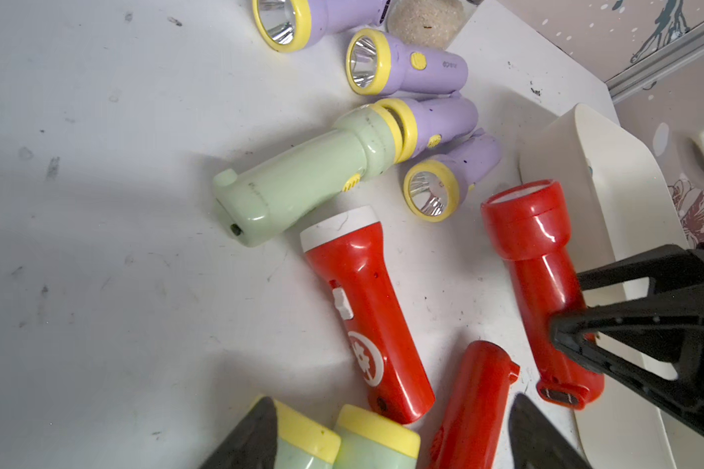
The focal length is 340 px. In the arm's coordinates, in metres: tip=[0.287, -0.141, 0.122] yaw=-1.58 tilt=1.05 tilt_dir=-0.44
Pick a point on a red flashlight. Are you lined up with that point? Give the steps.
Red flashlight: at (342, 244)
Spot straight below the gripper: (298, 400)
Error right in the image: about 0.015 m
Error up in the image: about 0.070 m
Image right, in the arm's axes = (cos(yaw), sin(yaw)) = (cos(-1.58), sin(-1.58)) = (-0.009, -1.000)
Image up, in the arm's axes = (-sin(yaw), cos(yaw)) = (1.000, -0.009)
Move = error right * image right + error up * image up = 0.015 * (-0.009, -1.000) + 0.070 * (1.000, -0.009) = (0.070, -0.016) m
Target = tip + move = (0.287, -0.141) + (0.070, -0.016) = (0.357, -0.157) m
Length of the move = sqrt(0.070^2 + (-0.016)^2) = 0.072 m
Lined up (within 0.02 m)? 0.072 >= 0.02, so no
